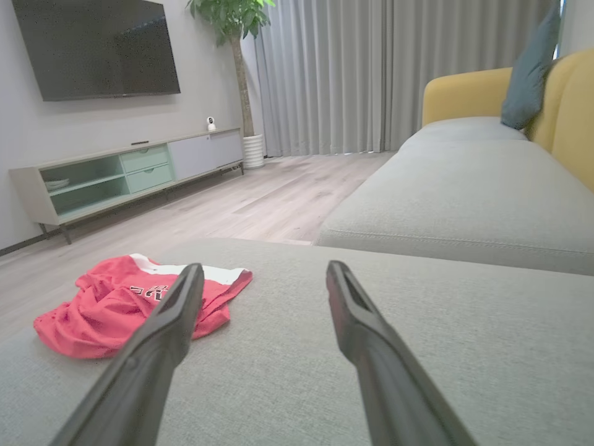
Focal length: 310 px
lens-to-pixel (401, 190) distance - 2.6 ft
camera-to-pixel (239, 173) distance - 11.4 ft
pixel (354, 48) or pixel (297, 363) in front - Pixel (297, 363)
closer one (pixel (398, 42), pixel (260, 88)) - Pixel (398, 42)
